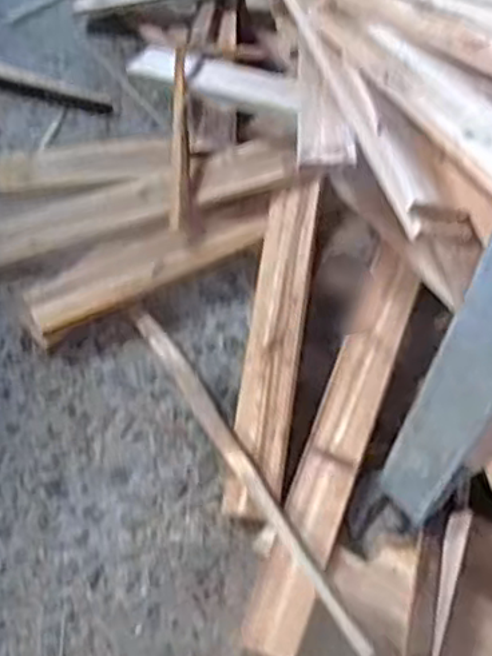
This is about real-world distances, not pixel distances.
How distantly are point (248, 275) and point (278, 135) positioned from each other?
184mm

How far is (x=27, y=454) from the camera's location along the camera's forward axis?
98.0 centimetres

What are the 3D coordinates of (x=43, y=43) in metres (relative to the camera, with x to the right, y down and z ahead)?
(-0.312, -0.437, 1.278)

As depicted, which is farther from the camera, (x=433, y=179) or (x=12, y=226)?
(x=12, y=226)

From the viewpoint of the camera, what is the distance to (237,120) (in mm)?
1132

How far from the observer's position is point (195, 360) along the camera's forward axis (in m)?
1.039

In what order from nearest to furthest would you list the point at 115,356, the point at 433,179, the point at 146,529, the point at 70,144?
the point at 433,179 < the point at 146,529 < the point at 115,356 < the point at 70,144

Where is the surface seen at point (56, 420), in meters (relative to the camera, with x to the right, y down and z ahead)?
(-0.229, 0.112, 0.999)

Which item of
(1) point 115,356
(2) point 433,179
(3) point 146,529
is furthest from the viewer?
(1) point 115,356

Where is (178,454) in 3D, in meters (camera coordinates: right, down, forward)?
(-0.080, 0.150, 0.984)

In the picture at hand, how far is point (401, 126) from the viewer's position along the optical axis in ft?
2.899

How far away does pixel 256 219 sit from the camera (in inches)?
42.50

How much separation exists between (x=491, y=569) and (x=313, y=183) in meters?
0.484

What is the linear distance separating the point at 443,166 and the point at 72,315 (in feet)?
1.550

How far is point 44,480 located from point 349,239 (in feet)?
1.564

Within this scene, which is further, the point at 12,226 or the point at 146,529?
the point at 12,226

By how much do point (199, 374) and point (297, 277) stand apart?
0.168 metres

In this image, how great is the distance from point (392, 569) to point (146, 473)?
0.298m

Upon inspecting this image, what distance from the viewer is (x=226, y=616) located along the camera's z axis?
89.7 cm

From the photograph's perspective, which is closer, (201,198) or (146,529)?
(146,529)

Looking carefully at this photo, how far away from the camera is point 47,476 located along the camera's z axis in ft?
3.174

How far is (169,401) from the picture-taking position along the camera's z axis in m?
1.011

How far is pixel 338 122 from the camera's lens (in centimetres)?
94.3
